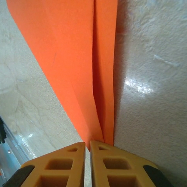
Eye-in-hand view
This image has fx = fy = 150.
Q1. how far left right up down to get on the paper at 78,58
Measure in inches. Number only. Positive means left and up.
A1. [0.2, 2.1]

